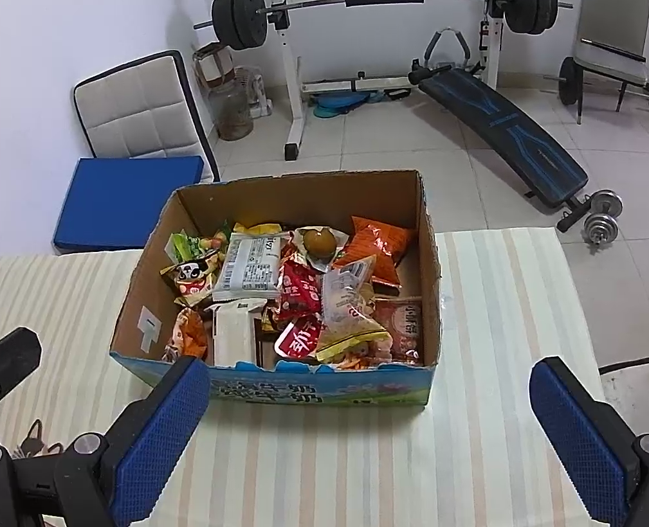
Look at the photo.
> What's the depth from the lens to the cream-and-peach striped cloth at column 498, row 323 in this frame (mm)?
437
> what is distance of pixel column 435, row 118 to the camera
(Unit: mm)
1869
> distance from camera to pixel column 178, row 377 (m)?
0.102
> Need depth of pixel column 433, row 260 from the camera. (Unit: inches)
14.6
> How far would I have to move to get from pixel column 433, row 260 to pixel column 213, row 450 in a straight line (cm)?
32.2
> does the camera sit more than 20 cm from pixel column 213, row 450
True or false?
True
